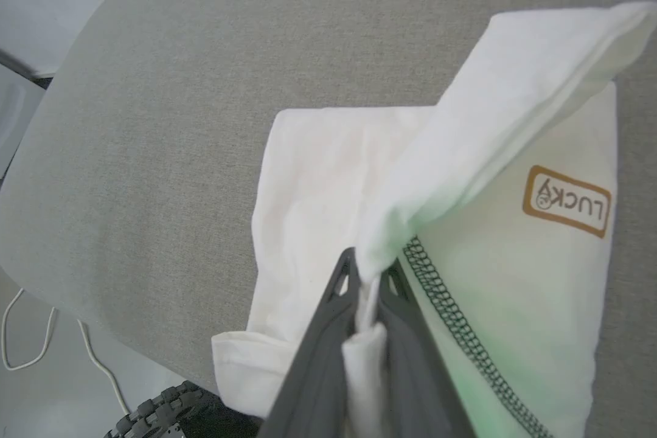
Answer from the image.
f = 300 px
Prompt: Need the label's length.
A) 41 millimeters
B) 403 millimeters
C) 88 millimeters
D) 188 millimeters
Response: A

